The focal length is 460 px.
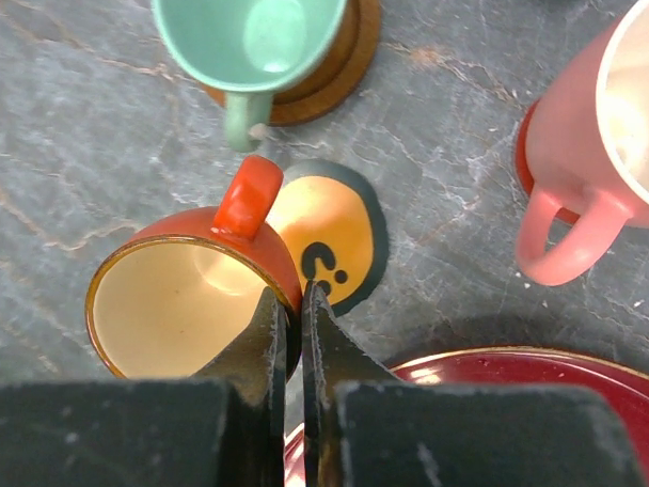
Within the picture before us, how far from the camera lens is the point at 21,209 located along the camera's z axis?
27.7 cm

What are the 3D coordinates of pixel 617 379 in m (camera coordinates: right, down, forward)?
(0.148, 0.069, 0.239)

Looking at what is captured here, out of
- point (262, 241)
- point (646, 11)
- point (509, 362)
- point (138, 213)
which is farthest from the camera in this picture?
point (138, 213)

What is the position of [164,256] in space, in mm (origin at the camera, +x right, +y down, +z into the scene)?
(-50, 4, 142)

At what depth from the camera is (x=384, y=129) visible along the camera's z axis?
25.6 cm

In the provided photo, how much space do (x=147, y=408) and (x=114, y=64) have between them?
28.8 cm

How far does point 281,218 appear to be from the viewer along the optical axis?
262 mm

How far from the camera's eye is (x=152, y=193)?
0.27m

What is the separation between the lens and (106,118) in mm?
270

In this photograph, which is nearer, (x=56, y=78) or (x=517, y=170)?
(x=517, y=170)

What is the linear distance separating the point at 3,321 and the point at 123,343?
201mm

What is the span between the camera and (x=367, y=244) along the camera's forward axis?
0.26m

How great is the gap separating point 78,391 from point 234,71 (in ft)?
0.71

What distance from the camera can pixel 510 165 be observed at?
0.25 metres

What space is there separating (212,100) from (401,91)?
0.352 ft

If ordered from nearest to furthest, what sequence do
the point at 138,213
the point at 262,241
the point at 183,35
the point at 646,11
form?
the point at 262,241, the point at 646,11, the point at 183,35, the point at 138,213

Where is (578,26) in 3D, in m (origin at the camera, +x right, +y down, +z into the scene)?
(0.132, -0.113, 0.245)

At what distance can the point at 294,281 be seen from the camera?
0.433ft

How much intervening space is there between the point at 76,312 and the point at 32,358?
4.3 centimetres

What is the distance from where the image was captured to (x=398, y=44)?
253mm

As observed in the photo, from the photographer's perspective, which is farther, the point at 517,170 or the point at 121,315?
the point at 517,170

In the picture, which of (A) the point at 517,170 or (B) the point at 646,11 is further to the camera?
(A) the point at 517,170

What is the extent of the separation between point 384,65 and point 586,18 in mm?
105
